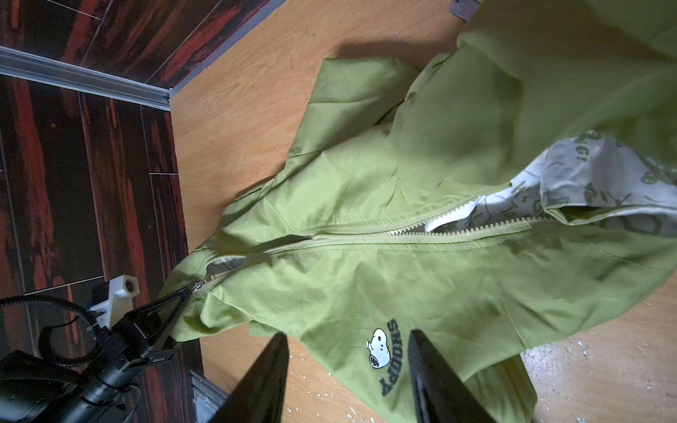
I'm trying to tell which is farther from the camera, the point at (211, 93) or the chest logo at pixel (381, 348). Return JSON.
Answer: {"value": "point at (211, 93)"}
Any idea how far the point at (360, 85) is from the point at (322, 352) in centimetres? Return JSON.
Answer: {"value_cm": 29.1}
Say the depth of the point at (451, 359). (in centimetres) Return JSON.
Answer: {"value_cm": 18.6}
Between the point at (382, 51) and the point at (114, 151), which is further from where the shot was taken? Return JSON.
Answer: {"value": "point at (114, 151)"}
How far from the chest logo at pixel (381, 348) is the point at (382, 51) in centimetres? Return JSON.
Answer: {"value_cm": 30.8}
